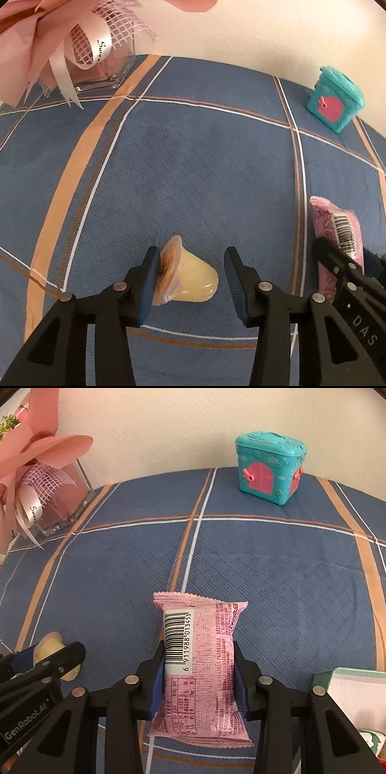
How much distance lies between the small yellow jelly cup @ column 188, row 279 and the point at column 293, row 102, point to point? About 291 millimeters.
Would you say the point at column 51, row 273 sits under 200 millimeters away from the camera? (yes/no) Yes.
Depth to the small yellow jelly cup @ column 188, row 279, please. About 91 millimeters.
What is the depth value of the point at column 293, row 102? About 237 millimeters.
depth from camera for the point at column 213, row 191 About 155 millimeters.
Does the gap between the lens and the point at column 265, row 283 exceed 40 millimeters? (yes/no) Yes.
